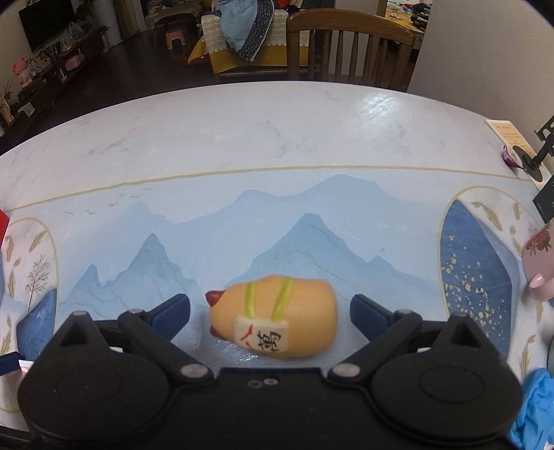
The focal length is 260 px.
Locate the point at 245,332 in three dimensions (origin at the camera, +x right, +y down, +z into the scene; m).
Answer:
(-0.014, 0.050, 0.128)

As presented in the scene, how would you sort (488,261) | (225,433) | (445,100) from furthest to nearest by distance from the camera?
(445,100), (488,261), (225,433)

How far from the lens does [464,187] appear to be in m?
0.23

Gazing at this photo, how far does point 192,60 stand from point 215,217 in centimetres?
179.4

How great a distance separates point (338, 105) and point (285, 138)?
10.2 centimetres

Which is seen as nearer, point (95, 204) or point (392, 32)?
point (95, 204)

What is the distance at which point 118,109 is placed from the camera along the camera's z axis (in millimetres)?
315

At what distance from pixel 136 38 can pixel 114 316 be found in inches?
179.38

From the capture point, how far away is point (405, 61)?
661 mm

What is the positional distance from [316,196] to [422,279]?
116 millimetres

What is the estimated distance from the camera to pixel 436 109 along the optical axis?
0.31 metres

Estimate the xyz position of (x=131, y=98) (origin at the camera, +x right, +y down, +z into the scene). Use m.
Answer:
(-1.143, -1.135, 1.659)

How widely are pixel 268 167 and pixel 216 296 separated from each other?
14.0 cm

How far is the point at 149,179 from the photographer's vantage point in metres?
0.24

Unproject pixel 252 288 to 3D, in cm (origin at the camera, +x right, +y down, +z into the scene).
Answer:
(-1.1, 2.8, 14.0)

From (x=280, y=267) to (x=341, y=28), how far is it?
820 millimetres

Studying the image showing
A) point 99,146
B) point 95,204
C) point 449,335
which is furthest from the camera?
point 99,146

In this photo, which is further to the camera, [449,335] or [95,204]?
[95,204]

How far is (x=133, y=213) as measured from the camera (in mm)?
218

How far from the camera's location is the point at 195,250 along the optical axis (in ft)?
0.65

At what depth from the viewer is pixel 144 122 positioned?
0.29 m

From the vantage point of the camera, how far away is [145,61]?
209.1 cm

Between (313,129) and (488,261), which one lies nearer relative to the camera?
(488,261)
